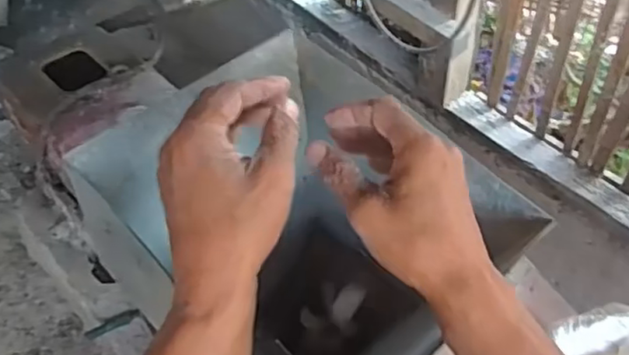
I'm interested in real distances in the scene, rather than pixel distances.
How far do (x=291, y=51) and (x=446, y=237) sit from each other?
0.276 meters

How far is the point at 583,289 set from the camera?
1394 mm

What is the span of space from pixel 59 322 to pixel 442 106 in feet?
3.641

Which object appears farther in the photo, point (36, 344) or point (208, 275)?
point (36, 344)

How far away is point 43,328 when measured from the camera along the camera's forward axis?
5.493ft

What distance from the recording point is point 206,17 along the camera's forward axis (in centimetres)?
179.7

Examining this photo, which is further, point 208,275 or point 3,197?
point 3,197

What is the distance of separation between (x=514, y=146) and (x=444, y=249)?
1060 mm

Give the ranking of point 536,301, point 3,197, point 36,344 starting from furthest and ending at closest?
point 3,197 > point 36,344 > point 536,301

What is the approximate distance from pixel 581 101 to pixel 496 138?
216 millimetres

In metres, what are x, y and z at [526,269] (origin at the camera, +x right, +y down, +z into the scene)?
(0.227, 0.099, 0.642)

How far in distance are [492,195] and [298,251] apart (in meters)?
0.241

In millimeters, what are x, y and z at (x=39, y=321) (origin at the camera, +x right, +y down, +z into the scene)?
(-688, 366, 1686)

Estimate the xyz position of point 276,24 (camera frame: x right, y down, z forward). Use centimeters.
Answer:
(-9.9, -42.6, 176.1)

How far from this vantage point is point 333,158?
1.263ft

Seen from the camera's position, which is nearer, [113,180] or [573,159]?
[113,180]

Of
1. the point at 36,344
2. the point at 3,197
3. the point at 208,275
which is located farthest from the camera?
the point at 3,197

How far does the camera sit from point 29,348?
1.637 meters

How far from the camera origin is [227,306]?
34.3 cm

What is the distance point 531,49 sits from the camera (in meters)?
1.212

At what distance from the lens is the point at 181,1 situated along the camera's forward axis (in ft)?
5.001

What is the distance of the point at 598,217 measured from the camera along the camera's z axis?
4.055ft

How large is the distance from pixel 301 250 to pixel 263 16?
1.265 m
